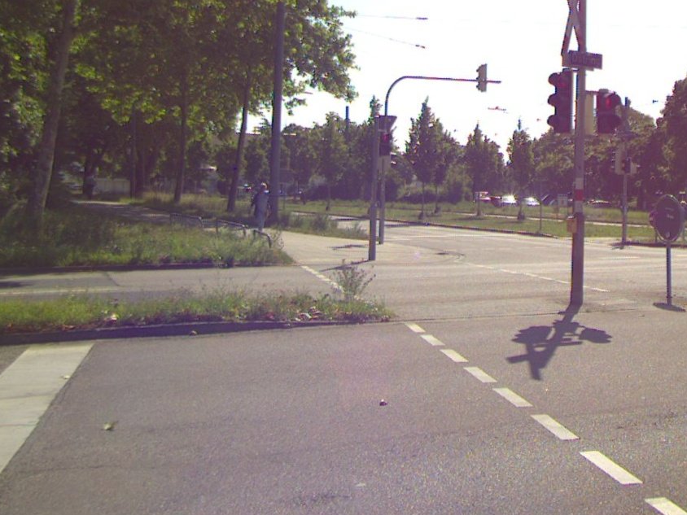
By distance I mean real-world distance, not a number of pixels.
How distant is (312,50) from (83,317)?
93.3 feet

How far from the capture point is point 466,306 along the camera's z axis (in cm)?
941

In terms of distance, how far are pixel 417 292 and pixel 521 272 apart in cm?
384

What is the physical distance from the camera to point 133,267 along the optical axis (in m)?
15.0

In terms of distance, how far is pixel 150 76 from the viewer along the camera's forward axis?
33.8 metres

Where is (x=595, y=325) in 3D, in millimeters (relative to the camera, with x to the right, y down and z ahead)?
(2680, 692, 8342)

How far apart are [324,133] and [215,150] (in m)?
20.0

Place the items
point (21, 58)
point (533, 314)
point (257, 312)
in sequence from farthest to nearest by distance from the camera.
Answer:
point (21, 58) > point (533, 314) > point (257, 312)

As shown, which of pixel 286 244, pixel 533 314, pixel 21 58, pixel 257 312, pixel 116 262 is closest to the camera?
pixel 257 312

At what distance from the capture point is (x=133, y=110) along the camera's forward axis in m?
53.7

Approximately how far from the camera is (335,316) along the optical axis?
28.2 ft

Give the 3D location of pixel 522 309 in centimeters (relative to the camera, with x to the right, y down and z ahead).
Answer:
(210, 58, 926)

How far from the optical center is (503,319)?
8585 millimetres

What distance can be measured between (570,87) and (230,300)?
513cm

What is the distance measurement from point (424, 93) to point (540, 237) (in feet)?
69.1

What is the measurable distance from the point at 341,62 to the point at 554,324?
94.0 ft

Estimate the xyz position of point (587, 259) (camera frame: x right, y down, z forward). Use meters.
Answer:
(5.42, 0.07, 17.38)

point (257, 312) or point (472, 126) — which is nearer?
point (257, 312)

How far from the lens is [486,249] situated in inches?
838

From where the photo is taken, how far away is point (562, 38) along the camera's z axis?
1054 centimetres

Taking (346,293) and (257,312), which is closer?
(257,312)

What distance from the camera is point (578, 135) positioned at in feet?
34.3

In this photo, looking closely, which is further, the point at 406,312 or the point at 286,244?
the point at 286,244
